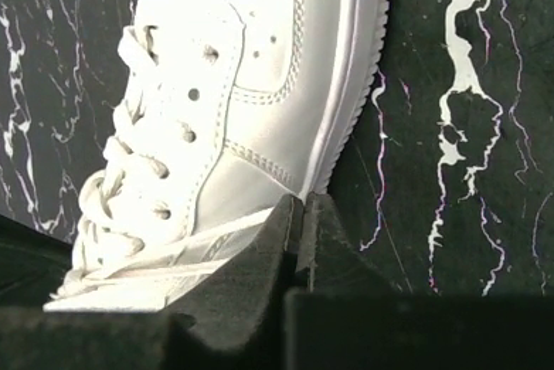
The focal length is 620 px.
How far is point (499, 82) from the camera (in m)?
0.21
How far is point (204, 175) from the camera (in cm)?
19.5
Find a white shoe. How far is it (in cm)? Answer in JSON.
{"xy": [250, 47], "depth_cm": 19.0}
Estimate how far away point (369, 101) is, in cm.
24.4
